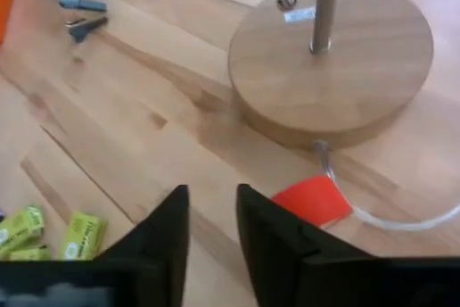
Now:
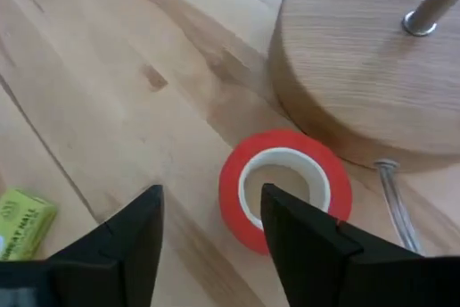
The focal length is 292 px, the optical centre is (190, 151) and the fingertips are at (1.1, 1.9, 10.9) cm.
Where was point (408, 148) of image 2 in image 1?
[326, 130]
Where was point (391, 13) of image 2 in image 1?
[300, 43]
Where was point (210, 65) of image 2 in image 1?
[194, 102]
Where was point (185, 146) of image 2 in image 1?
[185, 162]
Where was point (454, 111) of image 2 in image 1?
[350, 98]
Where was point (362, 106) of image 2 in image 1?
[289, 109]
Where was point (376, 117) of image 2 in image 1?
[300, 114]
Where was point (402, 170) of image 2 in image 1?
[334, 146]
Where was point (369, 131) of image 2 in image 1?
[296, 124]
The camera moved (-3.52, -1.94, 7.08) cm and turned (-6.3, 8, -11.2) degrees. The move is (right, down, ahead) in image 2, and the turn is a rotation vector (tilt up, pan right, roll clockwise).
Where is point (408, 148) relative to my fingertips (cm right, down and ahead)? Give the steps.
In image 1: (326, 130)
Lens distortion: small
With the camera's turn undone = (326, 130) rotated by (6.3, -8, 11.2) degrees = (285, 121)
Disparity in x = 285 - 408 = -123 px
Pixels from centre = 285 - 190 = 95 px
Depth = (focal length × move right - pixels from centre × move ahead) / disparity = (292 × (-3.52) - 95 × 7.08) / (-123) = (-1027.84 - 672.6) / (-123) = -1700.44 / (-123) = 13.8 cm
Right of the camera ≈ 10.5 cm
Down from the camera ≈ -0.1 cm
From the fingertips = (right, down, depth) - fingertips = (10.5, -0.1, 13.8) - (1.1, 1.9, 10.9) = (9.4, -2.0, 2.9) cm
Between the fingers? no
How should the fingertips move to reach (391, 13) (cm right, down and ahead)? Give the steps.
In image 1: (300, 43)
Lens distortion: small
With the camera's turn undone = (300, 43) rotated by (6.3, -8, 11.2) degrees = (281, 31)
Disparity in x = 281 - 391 = -110 px
Pixels from centre = 281 - 190 = 91 px
Depth = (focal length × move right - pixels from centre × move ahead) / disparity = (292 × (-3.52) - 91 × 7.08) / (-110) = (-1027.84 - 644.28) / (-110) = -1672.12 / (-110) = 15.2 cm
Right of the camera ≈ 10.7 cm
Down from the camera ≈ -7.2 cm
From the fingertips = (right, down, depth) - fingertips = (10.7, -7.2, 15.2) - (1.1, 1.9, 10.9) = (9.6, -9.1, 4.3) cm
Between the fingers? no
